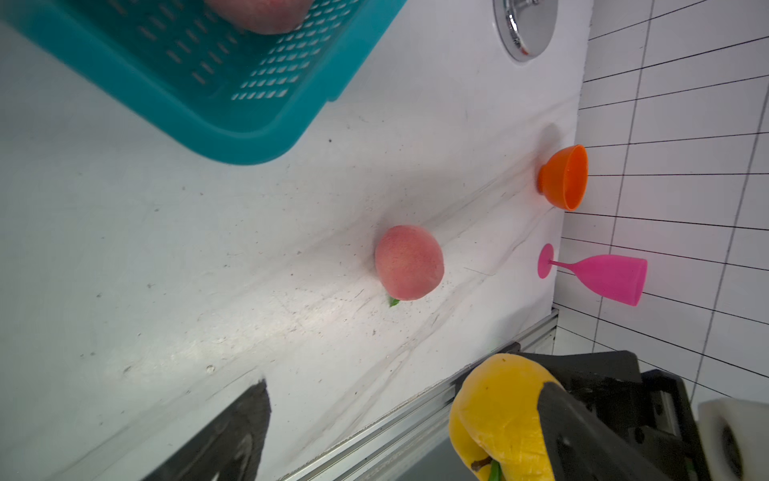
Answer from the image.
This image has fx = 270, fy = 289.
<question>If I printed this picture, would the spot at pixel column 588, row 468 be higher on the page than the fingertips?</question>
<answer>no</answer>
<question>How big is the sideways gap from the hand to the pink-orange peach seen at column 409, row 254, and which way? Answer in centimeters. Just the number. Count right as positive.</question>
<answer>1.2</answer>
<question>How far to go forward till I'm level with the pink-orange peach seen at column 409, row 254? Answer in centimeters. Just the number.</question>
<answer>16.8</answer>
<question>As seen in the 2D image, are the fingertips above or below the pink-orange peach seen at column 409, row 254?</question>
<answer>below</answer>
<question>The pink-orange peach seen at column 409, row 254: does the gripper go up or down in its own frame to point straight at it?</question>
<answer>down</answer>
